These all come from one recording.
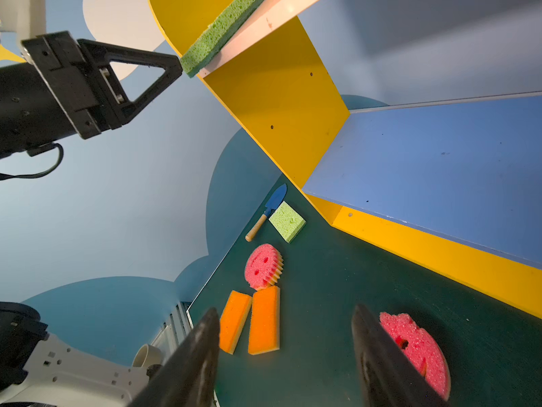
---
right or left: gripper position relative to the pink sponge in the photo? Left.
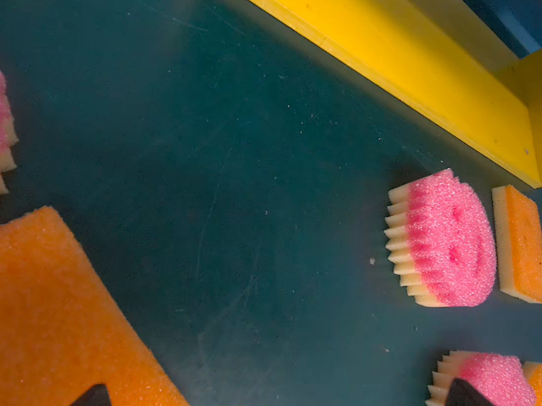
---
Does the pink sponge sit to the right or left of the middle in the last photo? Right.
